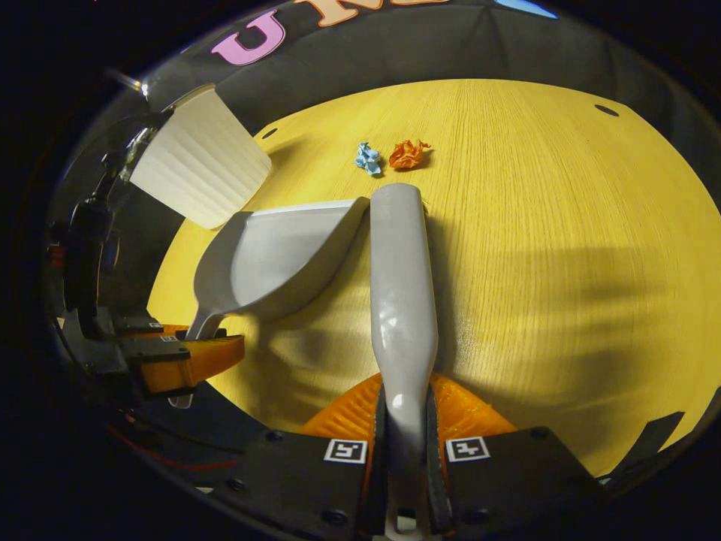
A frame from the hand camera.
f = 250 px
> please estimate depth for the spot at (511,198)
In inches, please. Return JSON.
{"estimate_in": 6.8}
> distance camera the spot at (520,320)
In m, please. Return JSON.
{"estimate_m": 0.129}
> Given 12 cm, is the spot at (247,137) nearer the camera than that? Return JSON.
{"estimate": false}
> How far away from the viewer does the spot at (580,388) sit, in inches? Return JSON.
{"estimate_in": 3.5}
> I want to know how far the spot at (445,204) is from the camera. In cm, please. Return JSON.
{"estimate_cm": 19.4}
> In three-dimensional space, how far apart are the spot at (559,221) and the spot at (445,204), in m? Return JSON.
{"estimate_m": 0.097}
